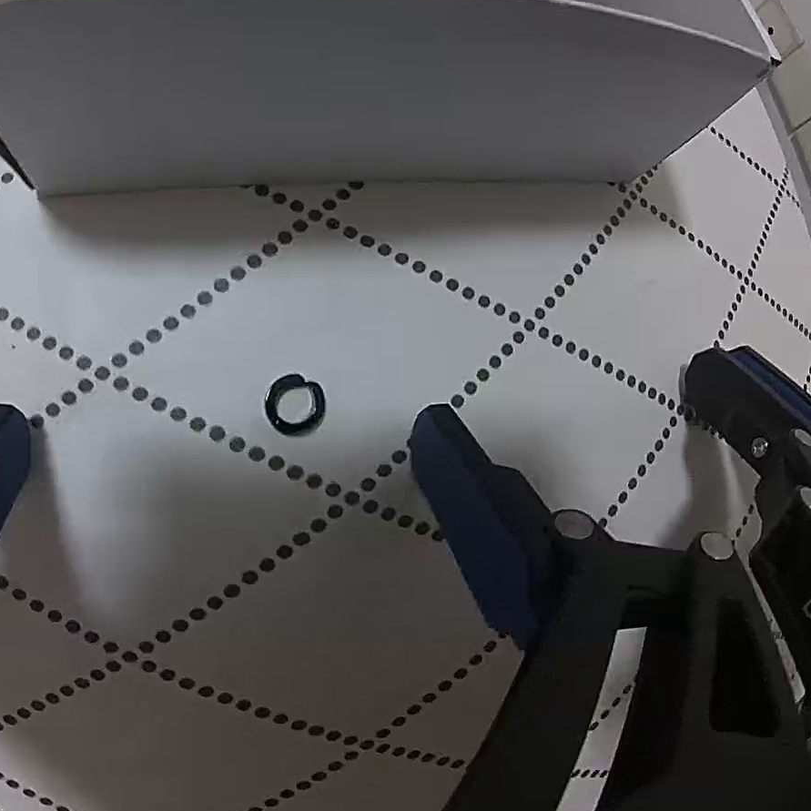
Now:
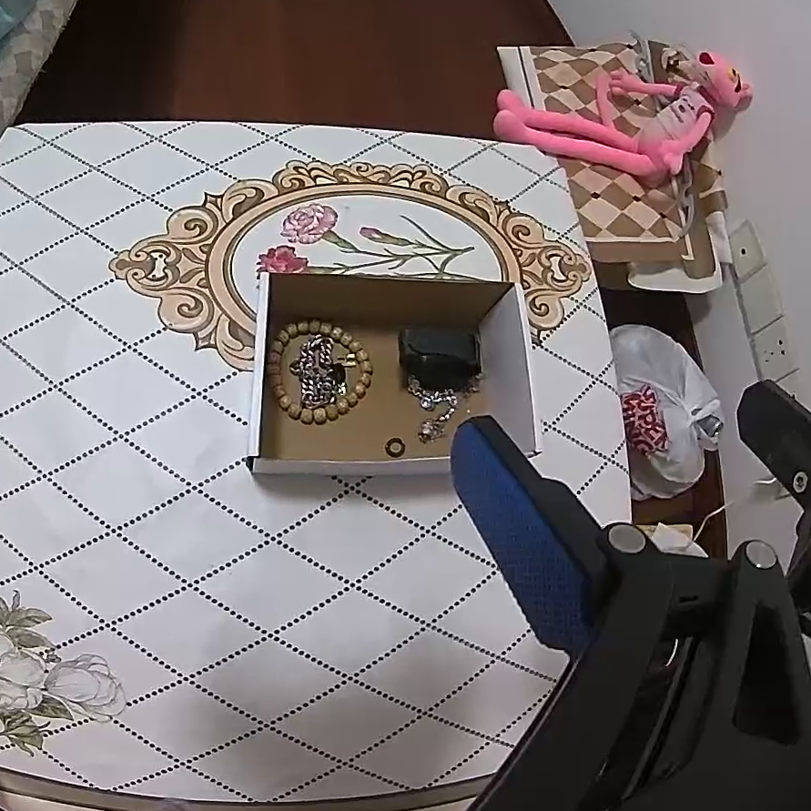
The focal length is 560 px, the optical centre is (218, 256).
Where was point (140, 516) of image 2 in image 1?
out of view
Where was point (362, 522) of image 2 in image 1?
[358, 310]
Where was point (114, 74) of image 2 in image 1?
out of view
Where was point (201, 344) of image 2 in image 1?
out of view
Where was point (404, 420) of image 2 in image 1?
hidden
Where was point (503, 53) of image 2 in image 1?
out of view
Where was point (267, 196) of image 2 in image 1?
out of view
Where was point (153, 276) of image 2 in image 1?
out of view
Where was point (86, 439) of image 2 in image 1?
out of view
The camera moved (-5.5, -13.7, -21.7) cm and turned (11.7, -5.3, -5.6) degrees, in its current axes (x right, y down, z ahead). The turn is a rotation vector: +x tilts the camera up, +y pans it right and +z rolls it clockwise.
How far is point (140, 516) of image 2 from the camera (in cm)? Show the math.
Match in image 1: out of view, so can't triangulate
Estimated depth ≈ 34.6 cm
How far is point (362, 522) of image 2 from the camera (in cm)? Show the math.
Match in image 1: (358, 310)
Lens distortion: too large to triangulate
Estimated depth ≈ 33.8 cm
